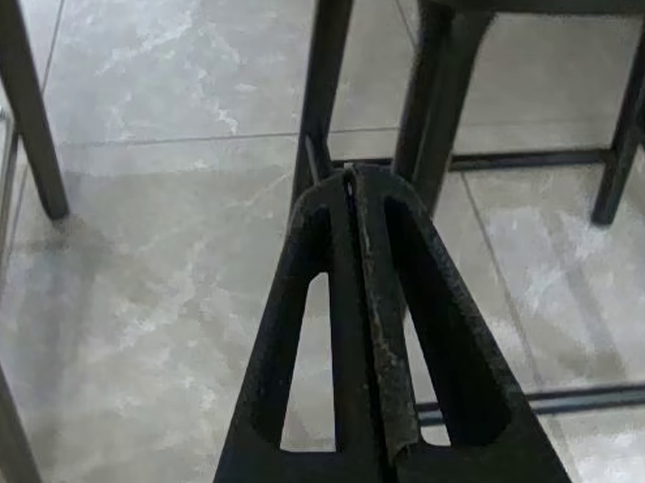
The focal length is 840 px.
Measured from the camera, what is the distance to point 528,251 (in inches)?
42.57

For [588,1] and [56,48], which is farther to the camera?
[56,48]

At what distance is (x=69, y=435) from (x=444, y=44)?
1.902 ft

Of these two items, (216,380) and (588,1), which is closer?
(588,1)

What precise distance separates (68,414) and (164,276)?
0.705ft

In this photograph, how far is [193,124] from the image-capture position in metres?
1.254

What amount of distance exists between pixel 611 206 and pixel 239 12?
74.6 cm

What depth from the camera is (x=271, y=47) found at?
140.9cm

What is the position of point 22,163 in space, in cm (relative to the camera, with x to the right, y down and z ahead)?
(-42.6, -11.1, 117.3)

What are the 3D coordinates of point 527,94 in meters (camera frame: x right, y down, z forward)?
(0.317, -0.231, 1.328)

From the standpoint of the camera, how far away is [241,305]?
1.001 m

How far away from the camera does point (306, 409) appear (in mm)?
906

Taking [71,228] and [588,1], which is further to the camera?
[71,228]

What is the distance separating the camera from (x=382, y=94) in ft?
4.346

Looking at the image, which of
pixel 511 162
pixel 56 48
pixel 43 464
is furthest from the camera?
pixel 56 48

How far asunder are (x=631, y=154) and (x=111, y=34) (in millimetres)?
875

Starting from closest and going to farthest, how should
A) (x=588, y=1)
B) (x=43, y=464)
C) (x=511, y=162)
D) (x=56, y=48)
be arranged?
(x=588, y=1) < (x=43, y=464) < (x=511, y=162) < (x=56, y=48)

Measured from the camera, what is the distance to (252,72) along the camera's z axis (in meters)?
1.356

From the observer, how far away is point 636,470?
0.859m

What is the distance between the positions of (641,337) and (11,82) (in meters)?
0.775

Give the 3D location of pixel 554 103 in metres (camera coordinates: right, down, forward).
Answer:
(0.356, -0.214, 1.313)

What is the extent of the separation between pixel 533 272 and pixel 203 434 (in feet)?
1.489

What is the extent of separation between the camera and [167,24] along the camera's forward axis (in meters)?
1.456
